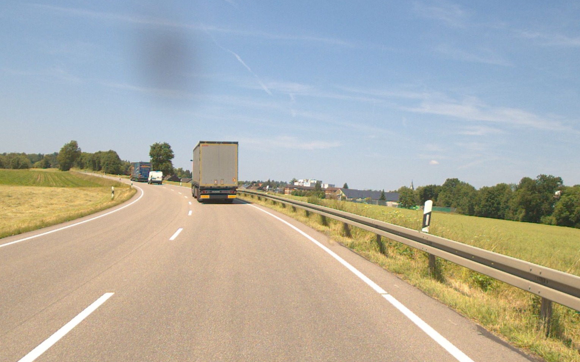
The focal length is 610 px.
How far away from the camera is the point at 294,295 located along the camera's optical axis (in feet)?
27.6

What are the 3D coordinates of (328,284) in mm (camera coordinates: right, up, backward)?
(593, -1521, -9433)

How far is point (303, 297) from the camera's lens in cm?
835

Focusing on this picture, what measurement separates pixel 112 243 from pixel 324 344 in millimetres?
10719

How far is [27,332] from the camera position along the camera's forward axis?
20.7ft

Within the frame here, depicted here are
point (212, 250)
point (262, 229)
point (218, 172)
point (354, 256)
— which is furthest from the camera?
point (218, 172)

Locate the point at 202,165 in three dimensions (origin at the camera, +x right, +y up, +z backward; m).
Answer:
(-5.66, 0.93, -39.40)

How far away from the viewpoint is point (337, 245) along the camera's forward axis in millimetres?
15249

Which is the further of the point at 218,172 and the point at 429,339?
the point at 218,172

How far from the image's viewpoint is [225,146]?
39.6 metres

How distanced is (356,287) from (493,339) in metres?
3.20

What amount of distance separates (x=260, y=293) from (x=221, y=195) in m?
34.0

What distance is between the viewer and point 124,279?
31.8 feet

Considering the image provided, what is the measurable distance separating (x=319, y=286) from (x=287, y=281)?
0.62 m

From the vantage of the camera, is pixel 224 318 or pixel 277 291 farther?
pixel 277 291

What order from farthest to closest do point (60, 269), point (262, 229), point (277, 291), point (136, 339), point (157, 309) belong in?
point (262, 229)
point (60, 269)
point (277, 291)
point (157, 309)
point (136, 339)

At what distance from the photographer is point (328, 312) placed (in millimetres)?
7275

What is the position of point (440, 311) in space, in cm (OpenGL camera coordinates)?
(181, -150, -740)

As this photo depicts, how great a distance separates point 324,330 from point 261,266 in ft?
16.3

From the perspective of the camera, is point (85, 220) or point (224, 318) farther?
point (85, 220)

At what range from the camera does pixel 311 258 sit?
1269 centimetres

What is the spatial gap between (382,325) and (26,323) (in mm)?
3895

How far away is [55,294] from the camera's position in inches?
328
